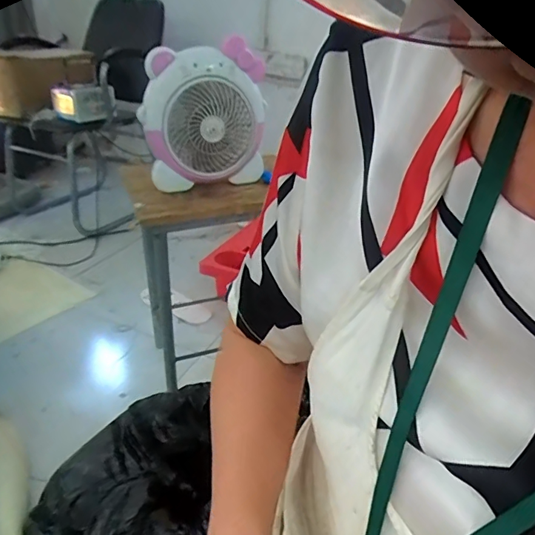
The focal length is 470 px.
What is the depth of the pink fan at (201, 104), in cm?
97.1
